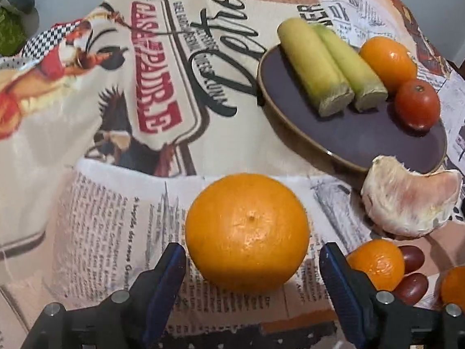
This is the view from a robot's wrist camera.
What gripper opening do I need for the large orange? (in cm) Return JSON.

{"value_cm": 6.0}

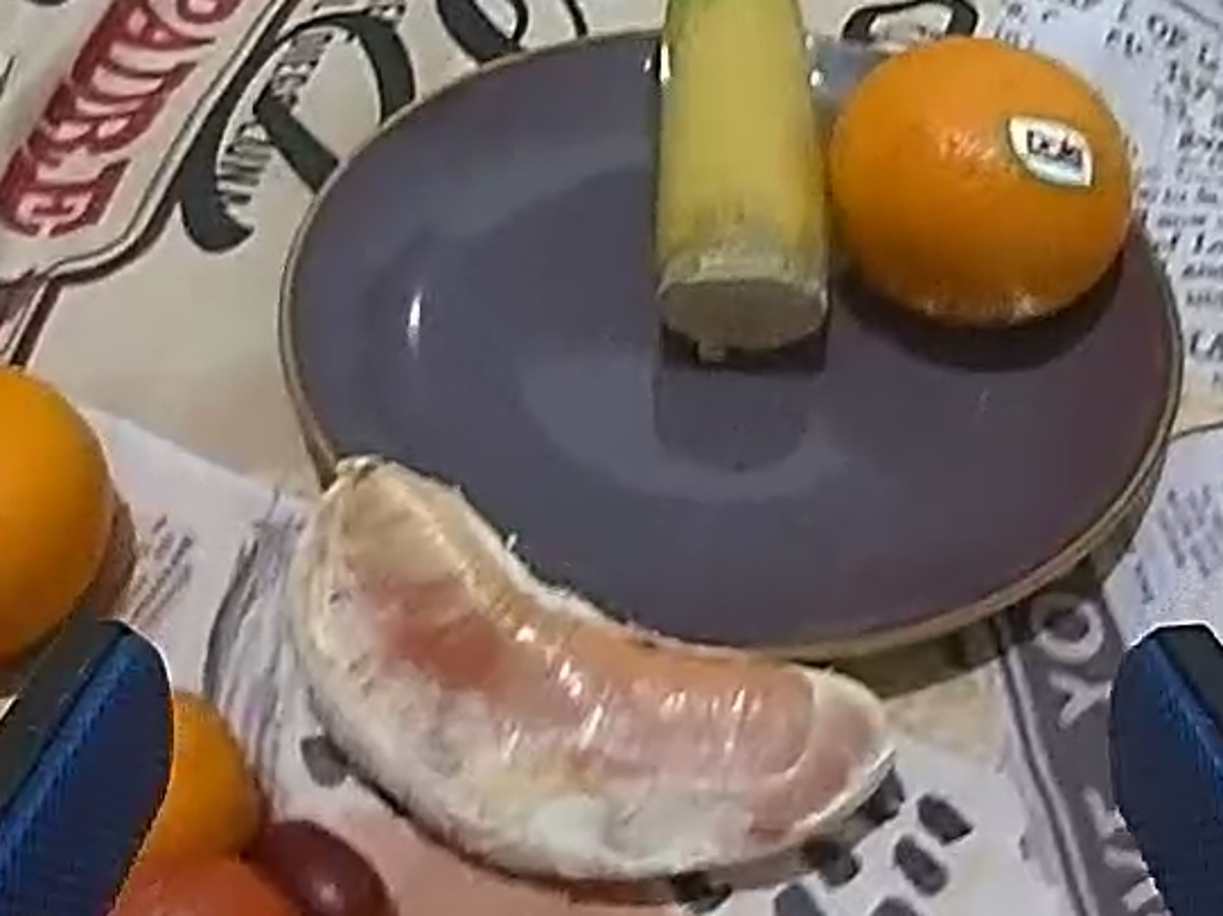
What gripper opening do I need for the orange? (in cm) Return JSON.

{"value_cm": 6.6}

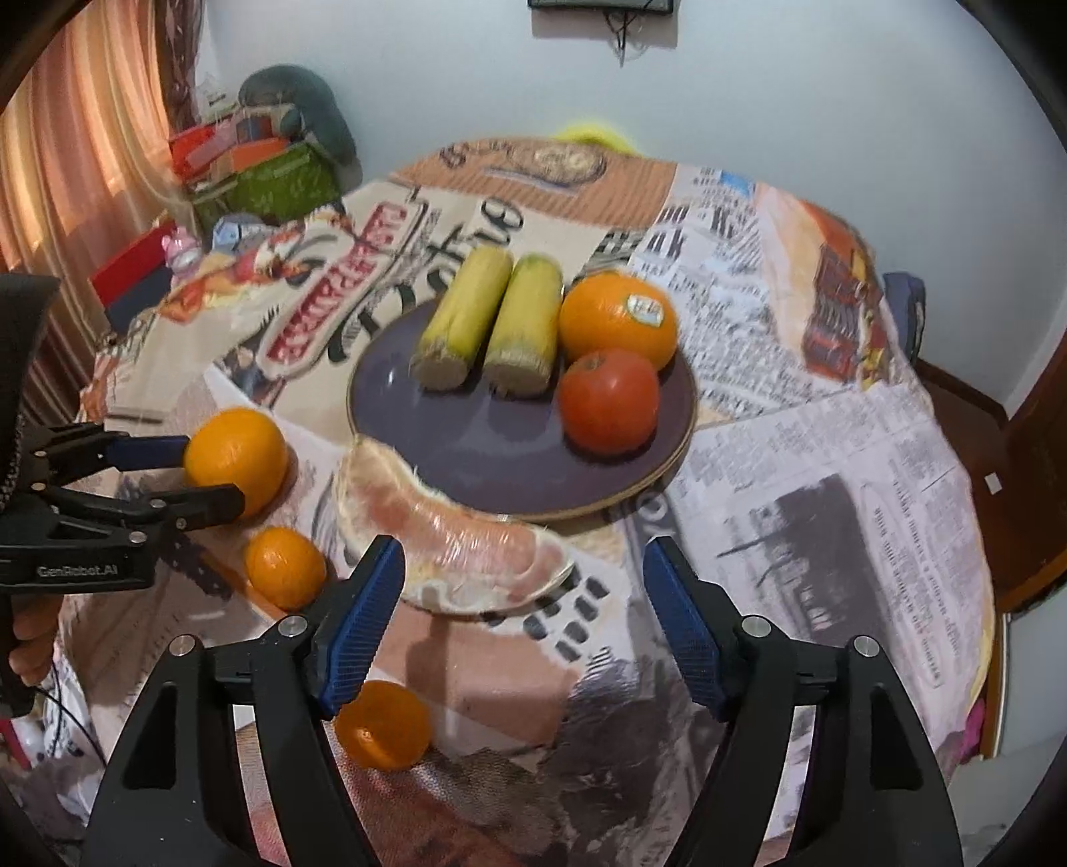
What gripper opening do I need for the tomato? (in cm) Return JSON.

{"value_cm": 4.7}

